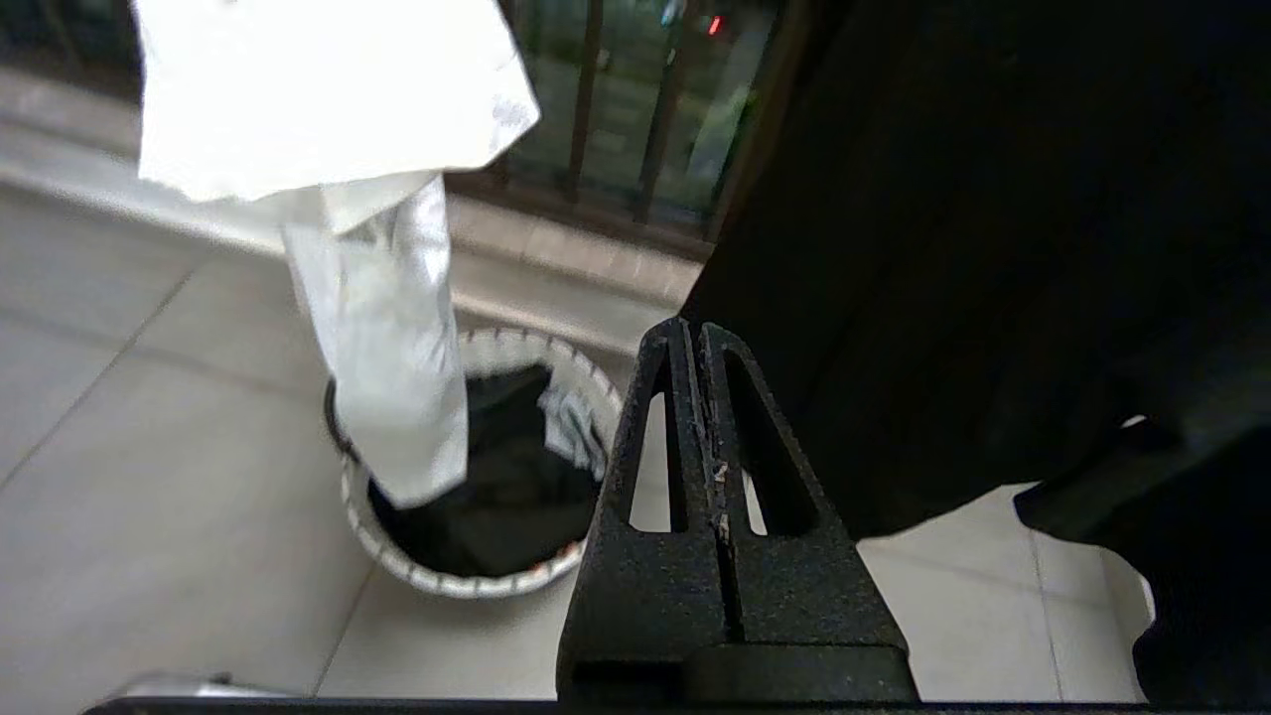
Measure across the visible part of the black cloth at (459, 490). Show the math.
Actual size ≈ 23.4 cm
Edges: (381, 524), (551, 451)
Size in pixels = √((551 − 381)² + (524 − 451)²) = 185 px
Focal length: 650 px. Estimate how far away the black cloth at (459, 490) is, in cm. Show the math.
Depth = focal length × actual size / size in pixels = 650 × 23.4 / 185 = 82.2 cm
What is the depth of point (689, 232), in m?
1.123
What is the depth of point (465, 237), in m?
1.105
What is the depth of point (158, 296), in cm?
125.8
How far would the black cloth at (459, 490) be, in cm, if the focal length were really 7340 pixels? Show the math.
Depth = focal length × actual size / size in pixels = 7340 × 23.4 / 185 = 928.4 cm
